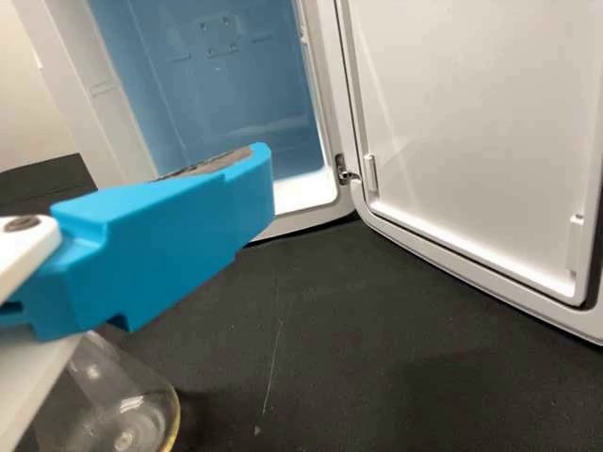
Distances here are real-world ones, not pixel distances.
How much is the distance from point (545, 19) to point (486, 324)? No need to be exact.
around 7 inches

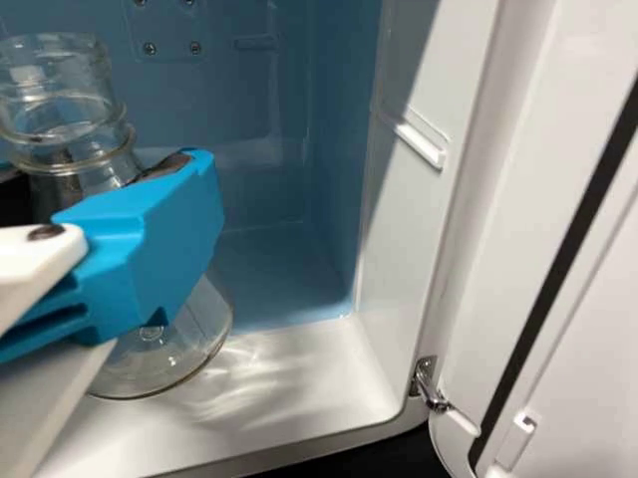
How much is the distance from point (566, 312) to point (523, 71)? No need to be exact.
around 3 inches

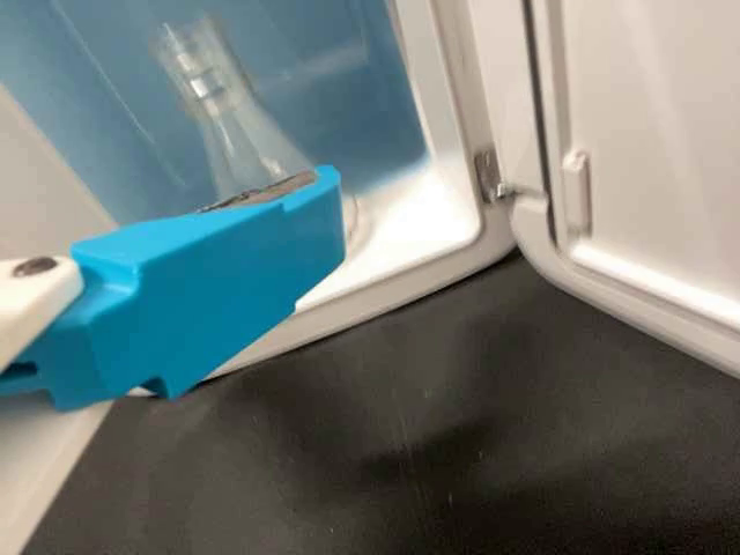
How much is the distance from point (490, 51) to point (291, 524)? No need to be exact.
around 8 inches

